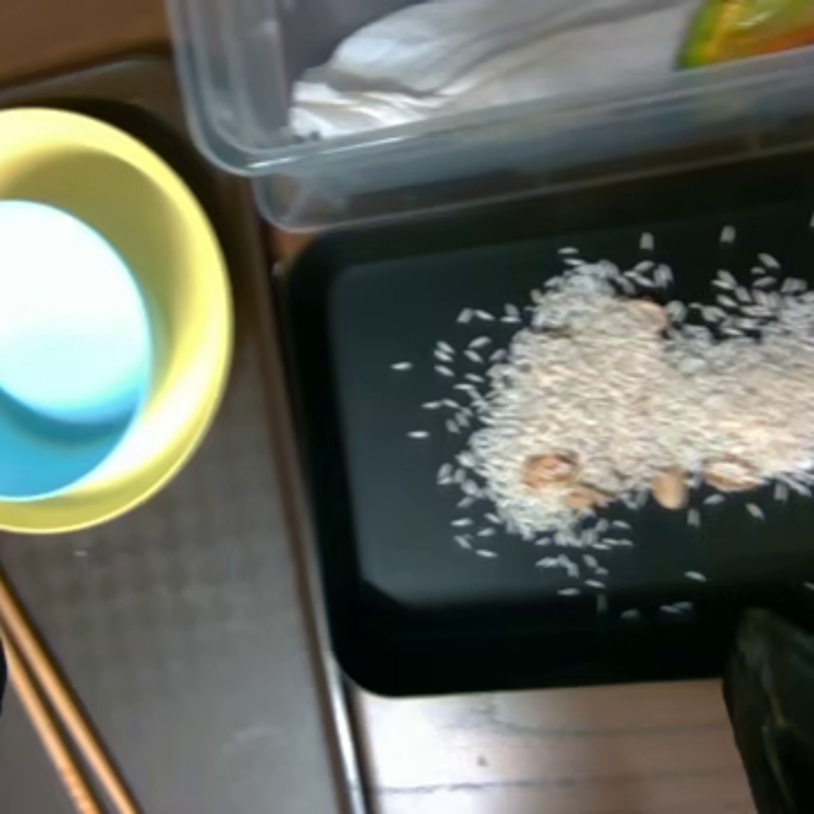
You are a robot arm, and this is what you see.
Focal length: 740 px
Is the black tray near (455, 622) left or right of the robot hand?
Right.
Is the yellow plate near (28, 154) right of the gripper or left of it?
Left.
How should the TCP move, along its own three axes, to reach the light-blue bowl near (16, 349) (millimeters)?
Left: 159 millimeters / down: 47 millimeters / forward: 248 millimeters.
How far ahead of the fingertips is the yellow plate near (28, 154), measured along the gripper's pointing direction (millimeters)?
272 millimeters.
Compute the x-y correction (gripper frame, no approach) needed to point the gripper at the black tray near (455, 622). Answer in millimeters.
Right: 43 millimeters / down: 153 millimeters.
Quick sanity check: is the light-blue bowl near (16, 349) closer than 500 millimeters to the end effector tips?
Yes.
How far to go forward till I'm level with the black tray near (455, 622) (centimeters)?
18.5 centimeters.
